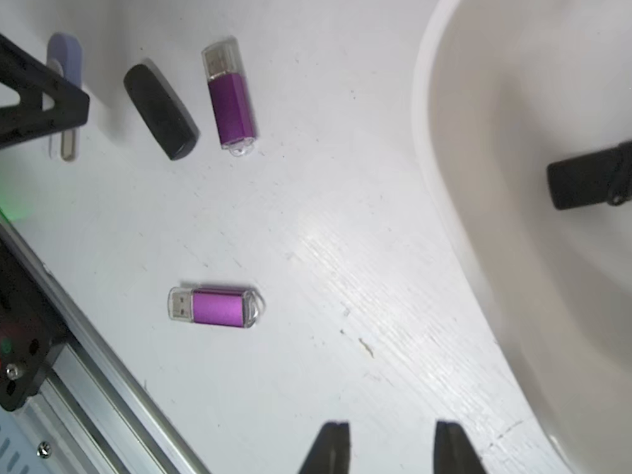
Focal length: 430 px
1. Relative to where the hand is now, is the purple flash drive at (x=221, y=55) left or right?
Left.
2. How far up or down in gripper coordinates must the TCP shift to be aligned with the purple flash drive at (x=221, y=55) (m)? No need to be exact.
Up: 0.06 meters.
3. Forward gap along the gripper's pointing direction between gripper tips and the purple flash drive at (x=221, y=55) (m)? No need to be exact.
Approx. 0.15 meters.
